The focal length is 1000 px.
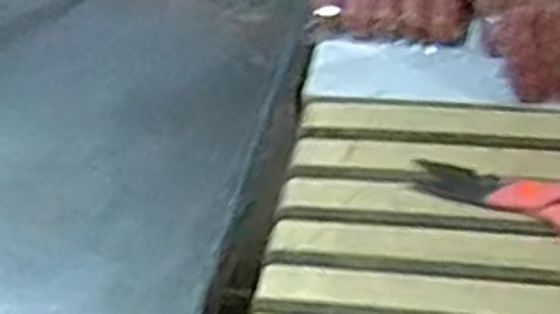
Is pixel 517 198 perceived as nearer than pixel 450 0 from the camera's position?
Yes

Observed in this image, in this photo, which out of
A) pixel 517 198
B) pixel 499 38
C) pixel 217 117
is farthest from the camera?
pixel 217 117

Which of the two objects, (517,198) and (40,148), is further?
(40,148)

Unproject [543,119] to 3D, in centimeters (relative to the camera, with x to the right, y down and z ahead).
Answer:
(20.6, -3.0, 77.7)

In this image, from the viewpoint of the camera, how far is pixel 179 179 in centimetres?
86.1

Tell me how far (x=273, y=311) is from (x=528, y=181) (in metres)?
0.211

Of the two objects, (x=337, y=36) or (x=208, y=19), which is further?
(x=208, y=19)

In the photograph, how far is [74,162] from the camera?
34.46 inches

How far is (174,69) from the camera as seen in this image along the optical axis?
949mm

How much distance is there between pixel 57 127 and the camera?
0.912m

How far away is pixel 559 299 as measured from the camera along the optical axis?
25.62 inches

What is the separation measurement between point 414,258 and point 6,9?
0.571 metres

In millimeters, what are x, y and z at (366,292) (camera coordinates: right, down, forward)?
(58, 90, 664)

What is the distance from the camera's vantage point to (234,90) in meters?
0.932

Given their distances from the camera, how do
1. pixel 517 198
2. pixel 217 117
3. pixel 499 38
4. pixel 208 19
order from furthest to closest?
pixel 208 19, pixel 217 117, pixel 499 38, pixel 517 198

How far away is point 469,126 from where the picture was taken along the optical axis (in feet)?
2.535

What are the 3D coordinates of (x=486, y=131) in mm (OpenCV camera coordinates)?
(160, -20, 767)

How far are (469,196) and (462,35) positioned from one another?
19.3 centimetres

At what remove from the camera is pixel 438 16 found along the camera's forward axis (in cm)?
85.8

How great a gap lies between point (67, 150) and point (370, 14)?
11.50 inches

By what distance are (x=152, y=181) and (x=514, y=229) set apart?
1.047 feet

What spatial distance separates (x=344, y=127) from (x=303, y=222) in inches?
4.07

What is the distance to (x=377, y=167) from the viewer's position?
2.479ft
